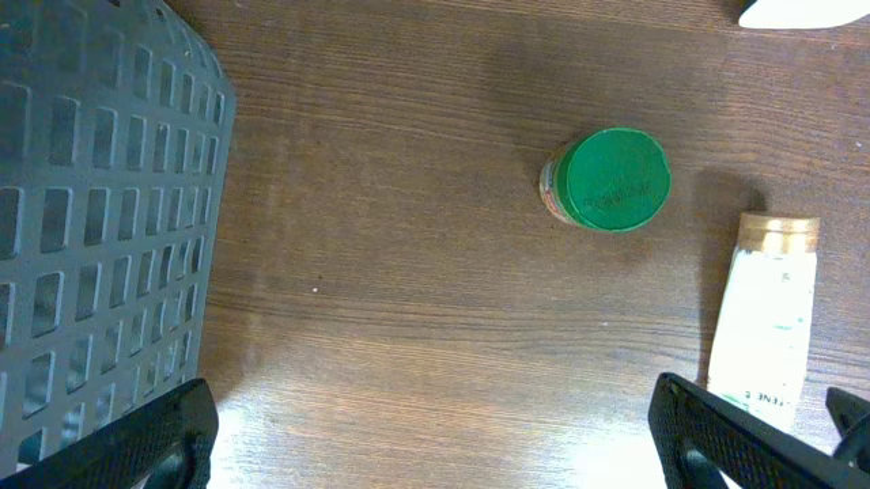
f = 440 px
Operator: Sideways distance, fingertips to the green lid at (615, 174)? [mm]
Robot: Approximately 112 millimetres to the right.
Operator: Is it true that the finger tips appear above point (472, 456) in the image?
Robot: Yes.
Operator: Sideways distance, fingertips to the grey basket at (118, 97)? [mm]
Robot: Approximately 152 millimetres to the left.
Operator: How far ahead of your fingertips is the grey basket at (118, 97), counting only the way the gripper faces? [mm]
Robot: Around 148 millimetres forward.
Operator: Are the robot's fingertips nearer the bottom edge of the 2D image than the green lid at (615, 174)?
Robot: Yes.
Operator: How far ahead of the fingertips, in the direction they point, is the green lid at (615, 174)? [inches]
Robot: Around 7.8 inches to go.
